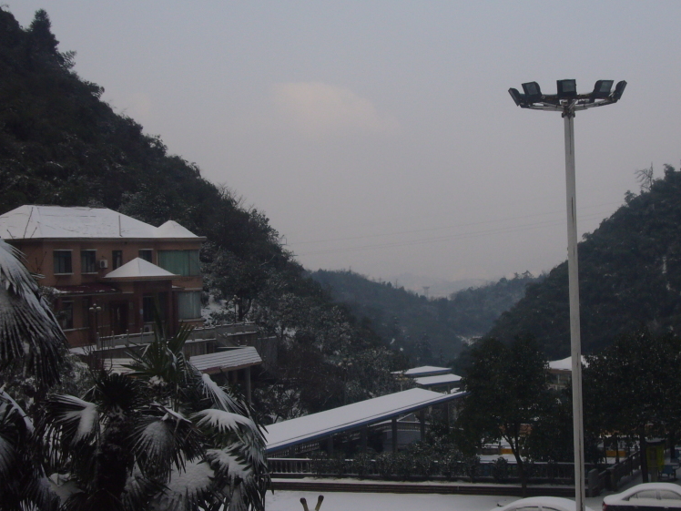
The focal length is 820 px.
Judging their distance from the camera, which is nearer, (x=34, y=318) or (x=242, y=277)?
(x=34, y=318)

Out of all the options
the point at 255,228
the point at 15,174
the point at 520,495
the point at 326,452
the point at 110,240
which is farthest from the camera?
the point at 255,228

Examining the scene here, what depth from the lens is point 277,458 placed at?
29190 millimetres

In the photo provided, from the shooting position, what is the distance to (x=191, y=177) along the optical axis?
75827 mm

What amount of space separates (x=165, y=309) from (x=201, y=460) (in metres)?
32.2

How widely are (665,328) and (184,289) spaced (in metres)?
41.3

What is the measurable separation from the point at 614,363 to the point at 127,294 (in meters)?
22.0

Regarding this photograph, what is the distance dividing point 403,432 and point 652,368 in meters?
21.6

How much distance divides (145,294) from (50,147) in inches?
907

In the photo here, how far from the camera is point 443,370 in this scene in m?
70.9

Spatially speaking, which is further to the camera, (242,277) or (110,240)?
(242,277)

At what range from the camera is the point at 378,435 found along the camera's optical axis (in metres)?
37.9

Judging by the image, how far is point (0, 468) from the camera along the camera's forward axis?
7.63 m

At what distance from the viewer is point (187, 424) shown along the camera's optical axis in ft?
28.2

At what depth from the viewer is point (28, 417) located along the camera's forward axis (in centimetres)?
845

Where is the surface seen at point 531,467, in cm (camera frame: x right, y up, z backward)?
(599, -667, -2536)

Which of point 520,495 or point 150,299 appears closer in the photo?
point 520,495

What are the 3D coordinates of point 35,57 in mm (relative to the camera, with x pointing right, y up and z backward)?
(-28599, 18605, -78710)

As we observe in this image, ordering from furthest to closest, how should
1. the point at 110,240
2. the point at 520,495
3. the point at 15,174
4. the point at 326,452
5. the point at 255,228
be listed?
the point at 255,228
the point at 15,174
the point at 110,240
the point at 326,452
the point at 520,495

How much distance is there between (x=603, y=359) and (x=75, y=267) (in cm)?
2264

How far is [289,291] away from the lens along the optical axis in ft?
194

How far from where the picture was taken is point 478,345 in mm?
27449

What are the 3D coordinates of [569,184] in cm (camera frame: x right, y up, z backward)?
(394, 122, -1383)
